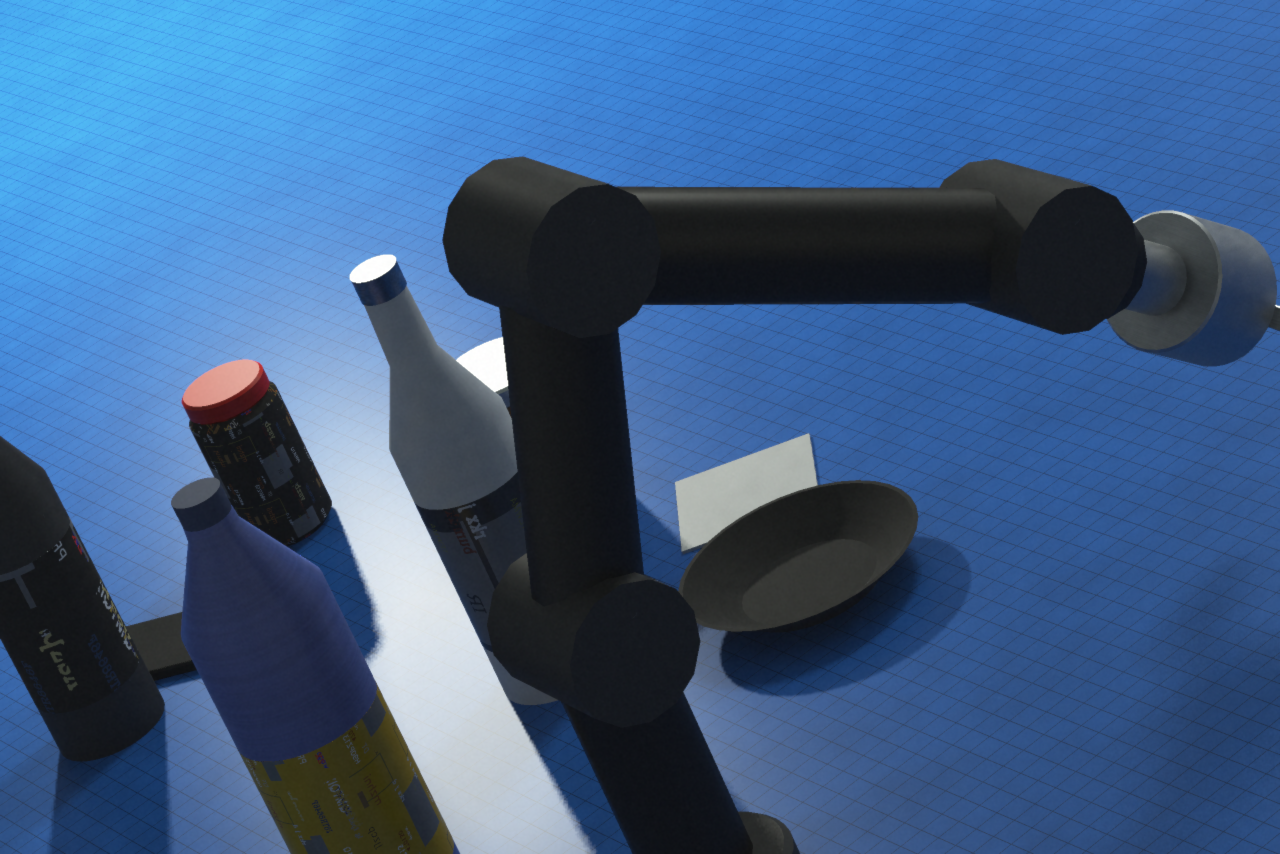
- what is distance of the jar at pixel (256, 451) to the camera
(A) 15.3 ft (B) 10.5 ft (C) 32.6 ft (D) 22.3 ft
- (B)
- Now determine: the bottle at pixel (297, 691) or the tile at pixel (741, 489), which is farther from the camera?
(A) the bottle (B) the tile
- (B)
- The plate at pixel (800, 557) from the tile at pixel (741, 489), distance?
(A) 0.4 ft (B) 0.6 ft
- (A)
- Which one is more distant from the lens: the point at (669, 760) or the plate at pixel (800, 557)?
(A) the point at (669, 760) (B) the plate at pixel (800, 557)
- (B)
- What's the camera depth reading for the point at (1174, 559)?
(A) 9.1 ft (B) 30.3 ft (C) 16.6 ft
- (A)
- What's the range from the camera to the point at (51, 470)?
(A) 2.3 ft (B) 6.7 ft (C) 11.5 ft (D) 3.9 ft
- (C)
- For this image, is the camera closer to the point at (325, 771) or not, when compared with the point at (48, 709)?
(A) Yes (B) No
- (A)
